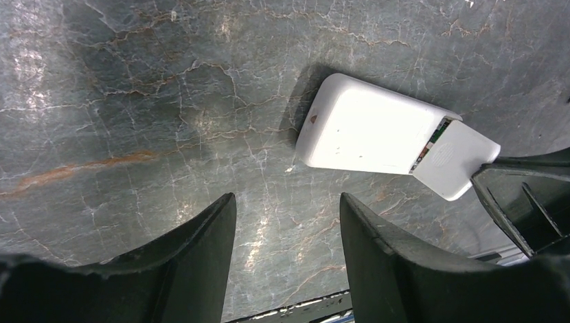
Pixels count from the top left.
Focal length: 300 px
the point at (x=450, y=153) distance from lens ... 19.8 cm
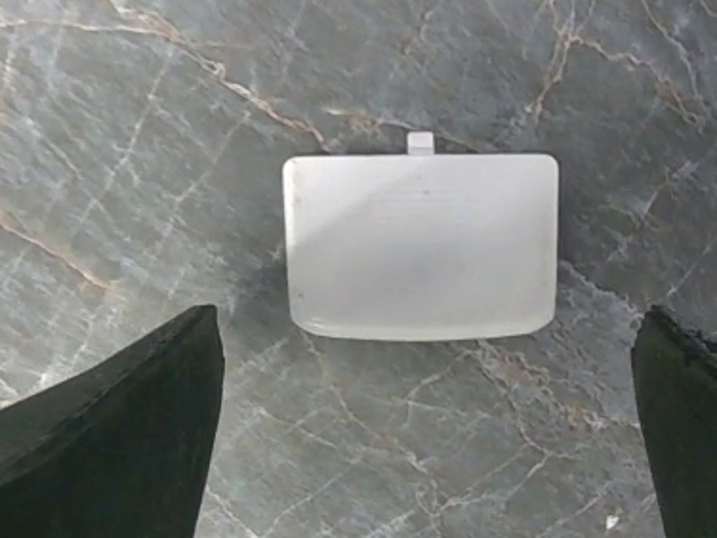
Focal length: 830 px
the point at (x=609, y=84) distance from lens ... 14.0 cm
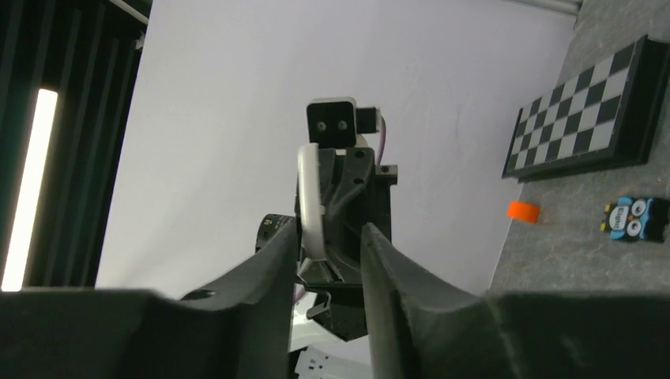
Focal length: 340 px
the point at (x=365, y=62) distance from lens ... 78.3 cm
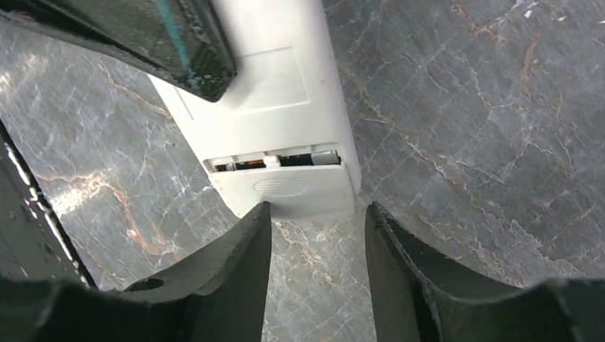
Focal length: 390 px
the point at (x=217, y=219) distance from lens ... 23.8 cm
